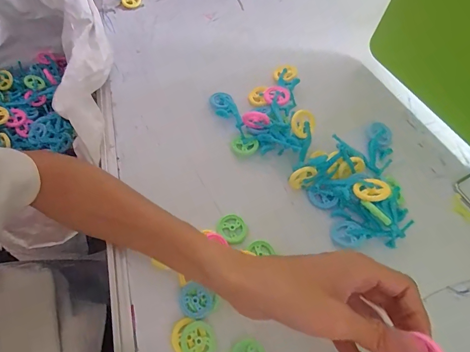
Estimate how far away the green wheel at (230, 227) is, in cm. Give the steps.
Edge pixels: (221, 217), (244, 240)
Real size: about 3.2 cm
Size in pixels = sqrt((244 - 221)^2 + (240 - 217)^2) = 33 px
Focal length: about 330 px
Depth = focal length * real size / size in pixels = 330 * 3.2 / 33 = 32.0 cm
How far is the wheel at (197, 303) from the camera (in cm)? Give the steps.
Edge pixels: (196, 282), (196, 319)
Real size: about 3.3 cm
Size in pixels = 319 - 282 = 37 px
Depth = focal length * real size / size in pixels = 330 * 3.3 / 37 = 29.4 cm
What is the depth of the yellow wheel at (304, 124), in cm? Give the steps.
Edge pixels: (302, 109), (302, 139)
Real size: about 3.1 cm
Size in pixels = 139 - 109 = 30 px
Depth = focal length * real size / size in pixels = 330 * 3.1 / 30 = 34.1 cm
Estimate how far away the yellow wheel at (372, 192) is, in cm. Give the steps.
Edge pixels: (352, 190), (391, 190)
Real size: about 3.6 cm
Size in pixels = 391 - 352 = 39 px
Depth = focal length * real size / size in pixels = 330 * 3.6 / 39 = 30.5 cm
